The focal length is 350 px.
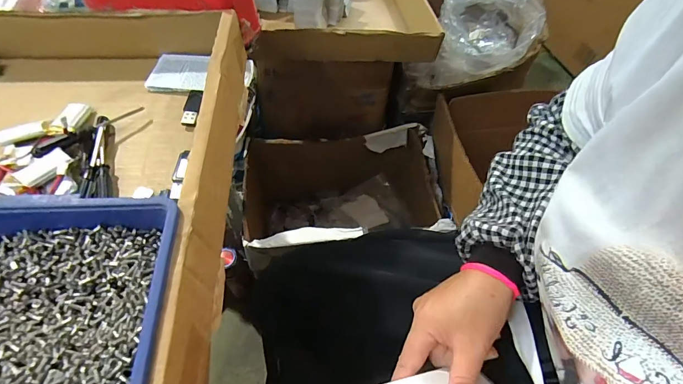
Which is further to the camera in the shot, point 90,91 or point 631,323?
point 90,91

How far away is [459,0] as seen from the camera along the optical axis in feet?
2.47

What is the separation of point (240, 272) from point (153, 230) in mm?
638

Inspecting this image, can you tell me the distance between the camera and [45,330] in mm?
201

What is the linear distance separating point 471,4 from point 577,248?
2.393ft

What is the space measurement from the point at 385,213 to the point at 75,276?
0.73 meters

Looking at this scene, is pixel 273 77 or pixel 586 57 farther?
pixel 586 57

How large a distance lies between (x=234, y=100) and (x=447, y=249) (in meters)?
0.31

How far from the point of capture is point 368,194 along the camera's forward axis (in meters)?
0.89

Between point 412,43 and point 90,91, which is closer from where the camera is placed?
point 90,91

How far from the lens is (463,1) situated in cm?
75.9

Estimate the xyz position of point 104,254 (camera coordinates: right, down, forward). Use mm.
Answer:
(-144, 38, 218)

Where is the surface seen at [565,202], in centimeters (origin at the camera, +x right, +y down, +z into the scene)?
(15.2, 0.7, 23.8)

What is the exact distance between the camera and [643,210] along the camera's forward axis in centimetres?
19.5

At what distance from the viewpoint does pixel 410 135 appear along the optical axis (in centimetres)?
87.3

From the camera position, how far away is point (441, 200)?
799mm

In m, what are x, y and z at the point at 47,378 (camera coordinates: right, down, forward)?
(-0.148, 0.094, 0.181)

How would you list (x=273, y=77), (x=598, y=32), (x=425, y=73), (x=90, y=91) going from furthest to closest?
(x=598, y=32) → (x=425, y=73) → (x=273, y=77) → (x=90, y=91)

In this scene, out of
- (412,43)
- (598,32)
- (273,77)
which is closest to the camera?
(412,43)

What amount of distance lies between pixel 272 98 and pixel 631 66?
0.71 m

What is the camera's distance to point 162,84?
0.35 metres

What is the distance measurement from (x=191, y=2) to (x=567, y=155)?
0.40 meters

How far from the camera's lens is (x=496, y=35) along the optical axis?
74.9 cm
